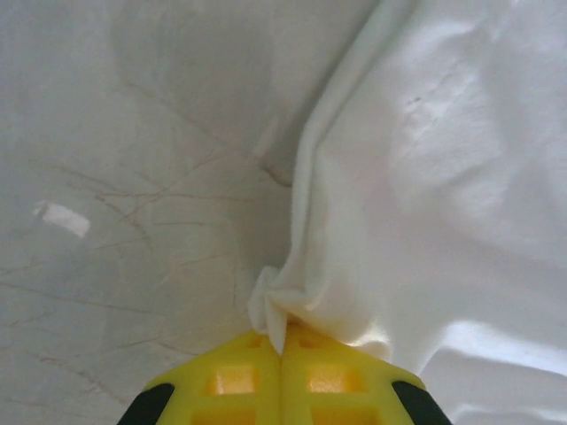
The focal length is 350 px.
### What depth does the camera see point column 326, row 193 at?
About 83 millimetres from the camera.

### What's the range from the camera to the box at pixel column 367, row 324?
I can't see the box here.

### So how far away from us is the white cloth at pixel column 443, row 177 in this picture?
It's 90 millimetres away.

